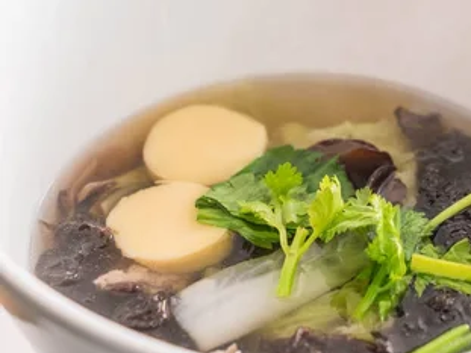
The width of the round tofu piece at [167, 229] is 3.0 cm.
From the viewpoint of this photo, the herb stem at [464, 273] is 39.6 cm away.
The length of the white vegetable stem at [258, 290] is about 4.5 cm.
